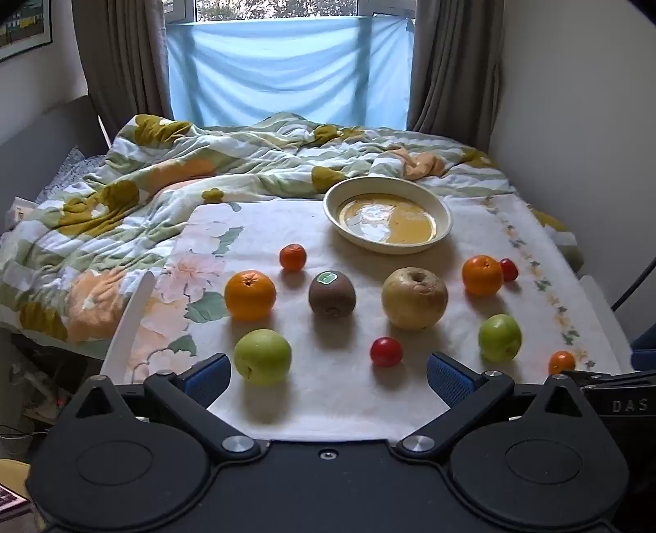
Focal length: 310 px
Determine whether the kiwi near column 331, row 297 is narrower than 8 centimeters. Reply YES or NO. YES
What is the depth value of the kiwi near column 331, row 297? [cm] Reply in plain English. In this image, the depth of the kiwi near column 331, row 297 is roughly 31.7 centimeters.
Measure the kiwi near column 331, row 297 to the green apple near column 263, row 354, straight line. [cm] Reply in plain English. From the kiwi near column 331, row 297 to the green apple near column 263, row 354 it is 9.7 centimeters.
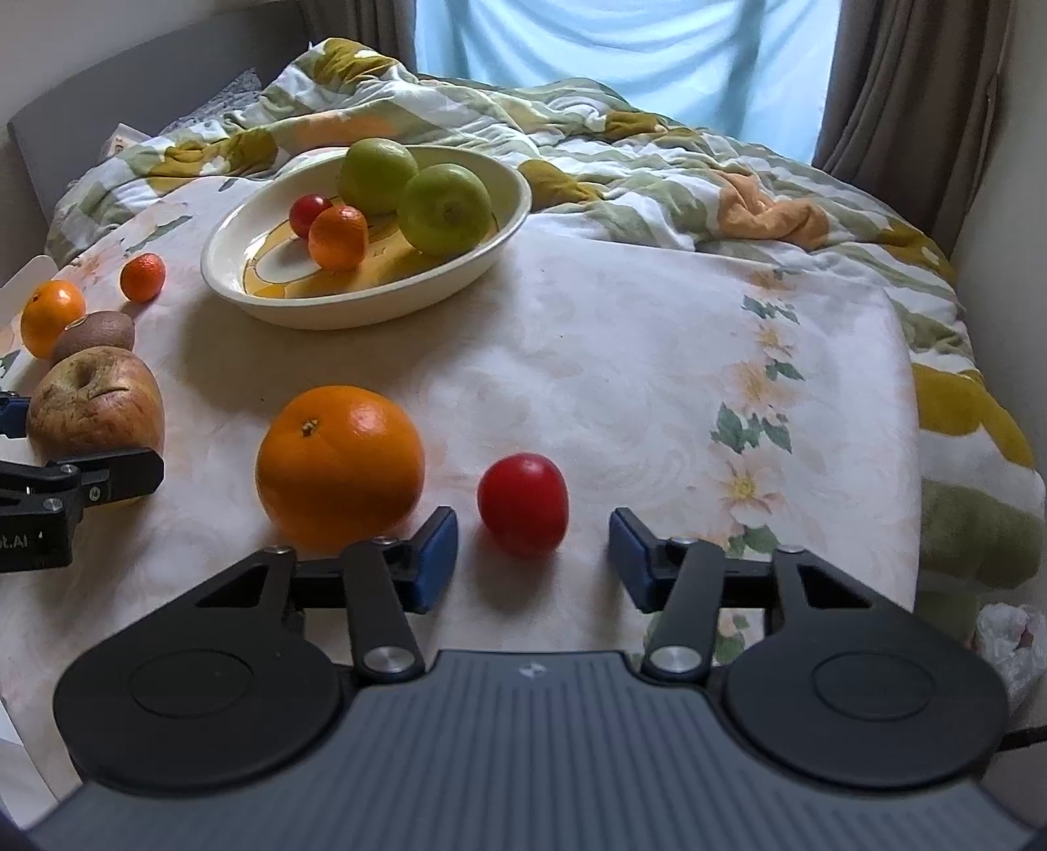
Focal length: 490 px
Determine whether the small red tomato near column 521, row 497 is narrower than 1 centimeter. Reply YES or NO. NO
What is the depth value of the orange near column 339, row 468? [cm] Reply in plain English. In this image, the depth of the orange near column 339, row 468 is roughly 13.1 centimeters.
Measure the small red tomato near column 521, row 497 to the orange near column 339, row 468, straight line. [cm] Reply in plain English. From the small red tomato near column 521, row 497 to the orange near column 339, row 468 it is 5.2 centimeters.
